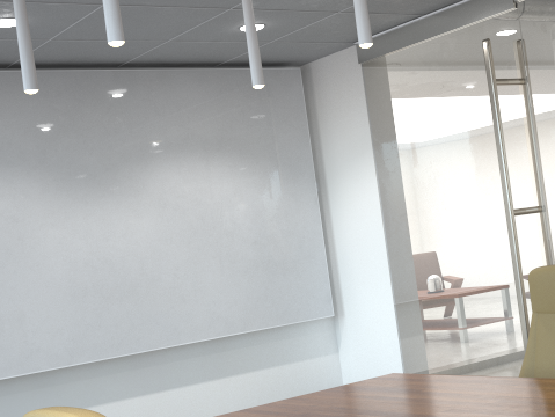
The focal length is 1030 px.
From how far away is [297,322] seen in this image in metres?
9.82

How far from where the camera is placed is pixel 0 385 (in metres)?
8.44

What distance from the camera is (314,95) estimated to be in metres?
10.3

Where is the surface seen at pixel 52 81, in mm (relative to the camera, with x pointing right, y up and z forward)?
(-1868, 1055, 8757)

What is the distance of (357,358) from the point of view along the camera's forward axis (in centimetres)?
1006

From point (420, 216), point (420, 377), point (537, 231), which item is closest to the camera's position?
point (420, 377)

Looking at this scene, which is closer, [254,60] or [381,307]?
[254,60]

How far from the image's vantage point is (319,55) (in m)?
9.94

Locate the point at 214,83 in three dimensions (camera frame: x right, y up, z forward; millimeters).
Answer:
(-573, 1151, 9617)

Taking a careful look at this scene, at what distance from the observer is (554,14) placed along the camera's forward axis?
7608mm

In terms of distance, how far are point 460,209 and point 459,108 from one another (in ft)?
2.78

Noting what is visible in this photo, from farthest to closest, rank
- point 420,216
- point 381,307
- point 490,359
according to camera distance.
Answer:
1. point 381,307
2. point 420,216
3. point 490,359

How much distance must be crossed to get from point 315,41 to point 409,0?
53.0 inches

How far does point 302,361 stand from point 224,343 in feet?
2.97

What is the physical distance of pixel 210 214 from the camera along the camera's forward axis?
30.9 ft

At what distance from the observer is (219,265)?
943cm

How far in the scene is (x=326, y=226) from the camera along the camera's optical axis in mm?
10292

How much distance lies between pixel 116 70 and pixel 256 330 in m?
2.67

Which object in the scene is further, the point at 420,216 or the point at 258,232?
the point at 258,232

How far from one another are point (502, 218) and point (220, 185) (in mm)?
2694

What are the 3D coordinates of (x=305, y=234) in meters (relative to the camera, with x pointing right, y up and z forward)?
(0.27, -0.25, 9.99)

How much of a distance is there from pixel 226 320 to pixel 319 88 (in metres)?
2.50

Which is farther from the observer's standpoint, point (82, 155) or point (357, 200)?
point (357, 200)
